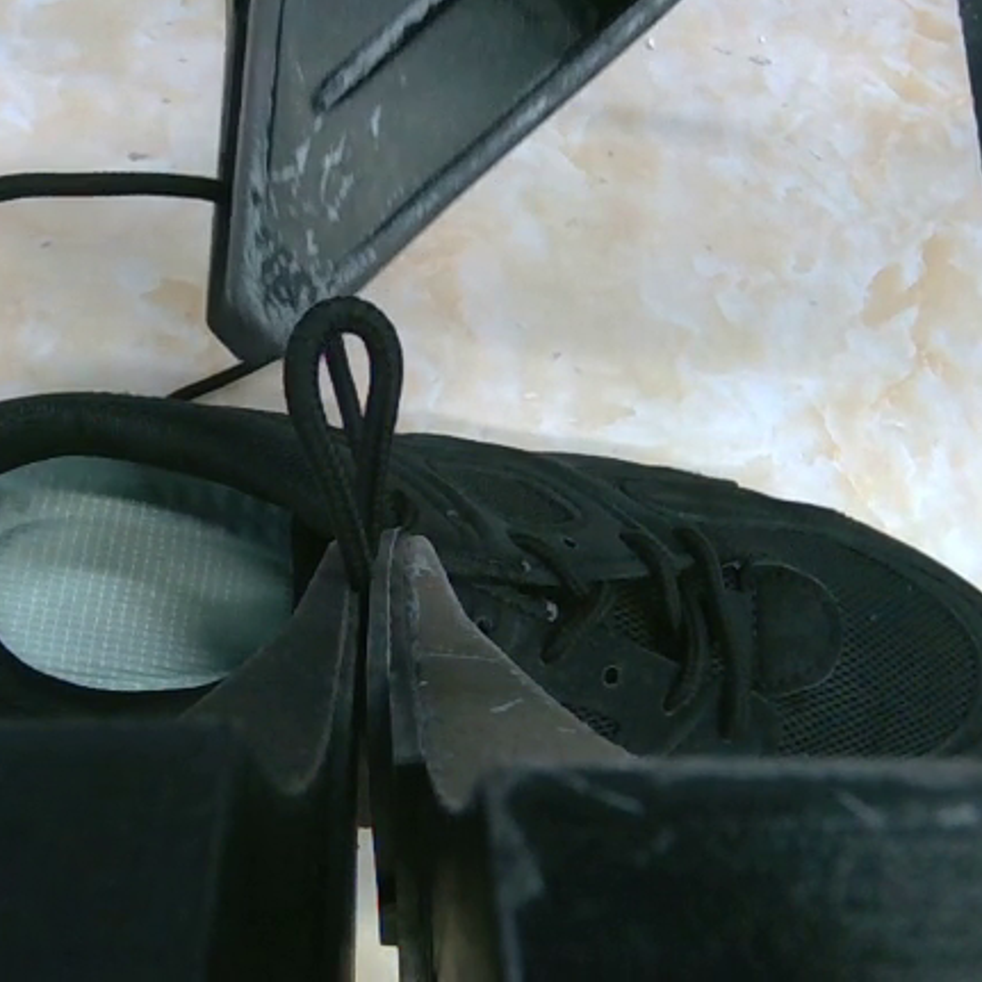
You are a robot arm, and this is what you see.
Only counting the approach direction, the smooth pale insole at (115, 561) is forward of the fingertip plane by 2.5 centimetres.
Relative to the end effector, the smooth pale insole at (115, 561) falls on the left.
